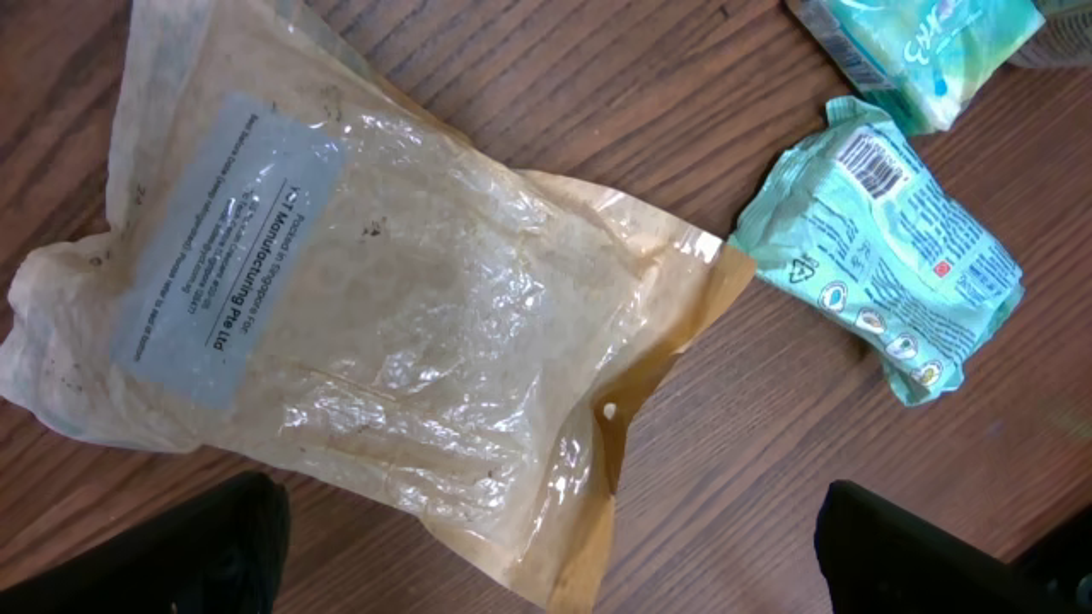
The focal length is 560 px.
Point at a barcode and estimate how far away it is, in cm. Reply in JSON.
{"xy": [865, 159], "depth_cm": 20.1}
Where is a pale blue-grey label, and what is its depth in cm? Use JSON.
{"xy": [251, 190], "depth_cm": 14.1}
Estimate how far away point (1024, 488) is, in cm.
32.0
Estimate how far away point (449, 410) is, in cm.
17.2
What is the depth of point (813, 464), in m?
0.274
